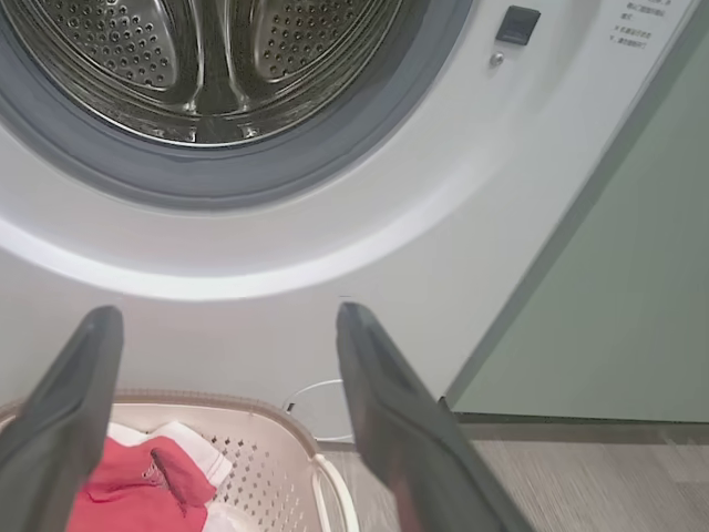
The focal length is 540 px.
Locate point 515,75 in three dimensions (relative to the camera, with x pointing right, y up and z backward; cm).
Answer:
(11.0, 13.2, -41.1)

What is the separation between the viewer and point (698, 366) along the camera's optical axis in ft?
2.289

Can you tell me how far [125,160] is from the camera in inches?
15.26

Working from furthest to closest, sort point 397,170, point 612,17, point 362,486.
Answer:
point 362,486 → point 397,170 → point 612,17

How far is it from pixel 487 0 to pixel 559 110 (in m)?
0.092

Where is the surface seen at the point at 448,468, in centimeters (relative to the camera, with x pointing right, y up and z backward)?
(1.1, -2.4, -6.8)

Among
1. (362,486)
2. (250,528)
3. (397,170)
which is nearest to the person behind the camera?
(397,170)

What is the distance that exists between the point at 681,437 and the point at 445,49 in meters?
0.786

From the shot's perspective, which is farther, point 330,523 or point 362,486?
point 362,486

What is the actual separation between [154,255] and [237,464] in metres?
0.220

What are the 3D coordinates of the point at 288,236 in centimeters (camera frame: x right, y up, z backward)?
(-5.5, 2.5, -45.5)

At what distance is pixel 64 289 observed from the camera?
41.6cm

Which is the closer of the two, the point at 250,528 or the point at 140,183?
the point at 140,183

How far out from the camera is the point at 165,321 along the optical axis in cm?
46.0

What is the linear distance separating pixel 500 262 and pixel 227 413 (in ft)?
0.905

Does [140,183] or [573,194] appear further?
[573,194]

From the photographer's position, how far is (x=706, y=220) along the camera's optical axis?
1.773ft

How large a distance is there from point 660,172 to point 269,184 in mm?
318

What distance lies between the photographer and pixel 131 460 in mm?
431

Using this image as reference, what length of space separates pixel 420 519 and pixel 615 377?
0.683m

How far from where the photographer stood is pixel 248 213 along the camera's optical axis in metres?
0.436

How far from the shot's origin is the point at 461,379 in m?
0.638

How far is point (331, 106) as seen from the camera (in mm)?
416
